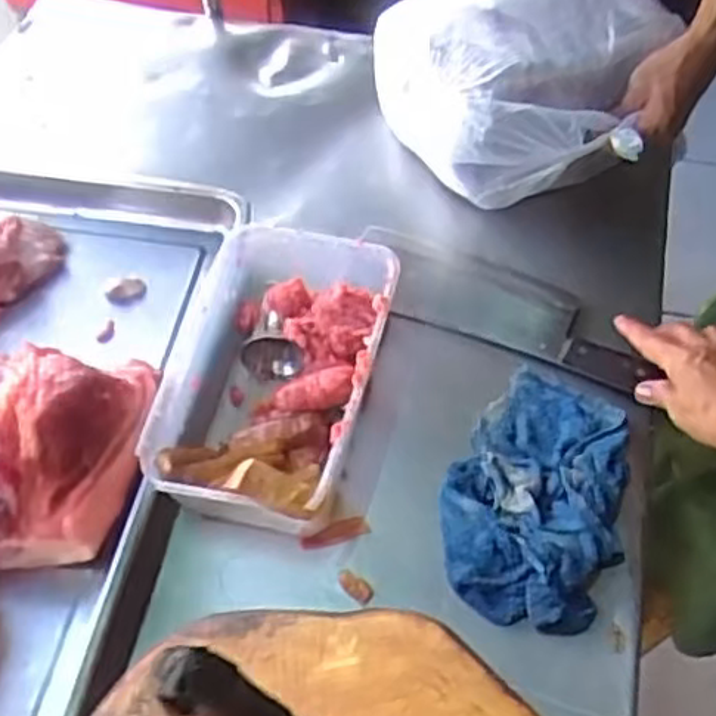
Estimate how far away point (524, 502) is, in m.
0.737
